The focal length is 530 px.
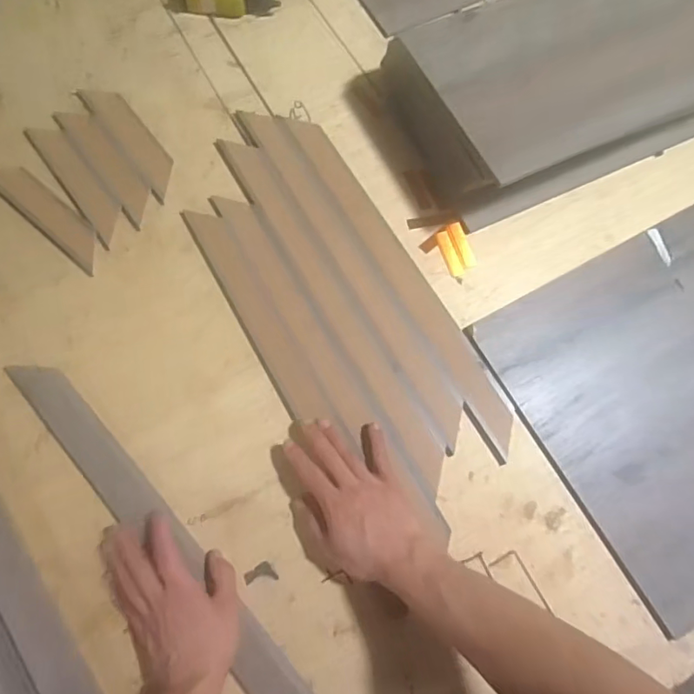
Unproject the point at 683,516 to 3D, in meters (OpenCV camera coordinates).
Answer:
(0.358, 0.179, 0.621)

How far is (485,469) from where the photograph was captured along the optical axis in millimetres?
608

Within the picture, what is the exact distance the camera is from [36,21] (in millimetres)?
745

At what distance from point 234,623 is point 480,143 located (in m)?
0.567

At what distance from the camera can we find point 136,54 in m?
0.732

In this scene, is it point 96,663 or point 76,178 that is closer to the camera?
point 96,663

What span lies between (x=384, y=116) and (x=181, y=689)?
707 mm

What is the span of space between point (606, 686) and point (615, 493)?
270mm

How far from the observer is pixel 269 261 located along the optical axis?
64.9 cm

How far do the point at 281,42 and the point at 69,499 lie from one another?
67.9 cm

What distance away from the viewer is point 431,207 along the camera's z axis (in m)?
0.697

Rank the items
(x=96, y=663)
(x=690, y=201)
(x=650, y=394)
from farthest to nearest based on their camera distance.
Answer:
1. (x=690, y=201)
2. (x=650, y=394)
3. (x=96, y=663)

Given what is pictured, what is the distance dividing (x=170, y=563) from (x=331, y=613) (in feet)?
0.565

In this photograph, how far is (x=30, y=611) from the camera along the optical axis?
523 mm

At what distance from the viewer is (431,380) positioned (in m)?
0.618

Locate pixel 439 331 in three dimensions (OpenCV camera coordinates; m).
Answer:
(0.104, -0.021, 0.637)

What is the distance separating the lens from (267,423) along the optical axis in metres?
0.599

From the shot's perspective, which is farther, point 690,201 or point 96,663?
point 690,201

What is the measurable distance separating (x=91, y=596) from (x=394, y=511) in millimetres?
321

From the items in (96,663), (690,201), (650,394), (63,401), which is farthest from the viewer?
(690,201)

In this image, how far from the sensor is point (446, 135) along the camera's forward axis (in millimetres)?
634

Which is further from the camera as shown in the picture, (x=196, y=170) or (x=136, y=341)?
(x=196, y=170)

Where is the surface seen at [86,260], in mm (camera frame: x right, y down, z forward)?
(-329, -110, 628)
